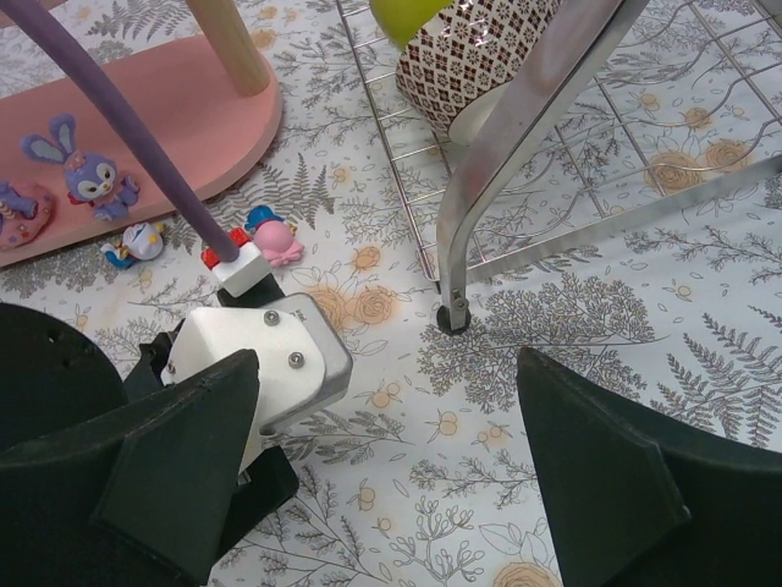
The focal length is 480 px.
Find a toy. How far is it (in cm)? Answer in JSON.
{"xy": [93, 182], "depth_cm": 33.7}
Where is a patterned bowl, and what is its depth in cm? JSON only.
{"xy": [457, 66], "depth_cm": 27.0}
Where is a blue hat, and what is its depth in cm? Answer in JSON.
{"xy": [259, 214], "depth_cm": 36.4}
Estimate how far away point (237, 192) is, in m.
0.403
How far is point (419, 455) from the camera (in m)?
0.304
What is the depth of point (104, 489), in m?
0.070
